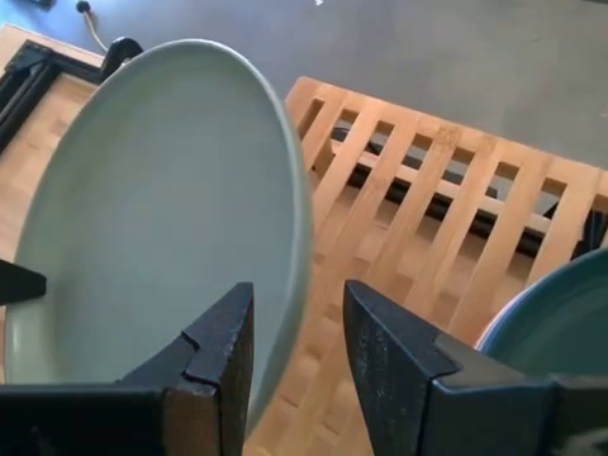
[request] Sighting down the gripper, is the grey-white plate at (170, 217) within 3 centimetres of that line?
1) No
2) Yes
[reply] 1
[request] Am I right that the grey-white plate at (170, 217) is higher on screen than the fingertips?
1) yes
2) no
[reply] 1
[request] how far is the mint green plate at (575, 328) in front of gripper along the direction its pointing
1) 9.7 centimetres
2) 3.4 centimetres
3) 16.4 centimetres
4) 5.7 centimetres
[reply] 4
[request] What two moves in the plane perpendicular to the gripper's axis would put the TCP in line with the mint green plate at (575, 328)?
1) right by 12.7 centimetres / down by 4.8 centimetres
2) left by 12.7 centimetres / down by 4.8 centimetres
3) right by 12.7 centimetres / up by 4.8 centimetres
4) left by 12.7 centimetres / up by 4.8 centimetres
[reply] 1
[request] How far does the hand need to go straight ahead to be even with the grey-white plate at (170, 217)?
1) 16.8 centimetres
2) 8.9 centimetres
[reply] 2
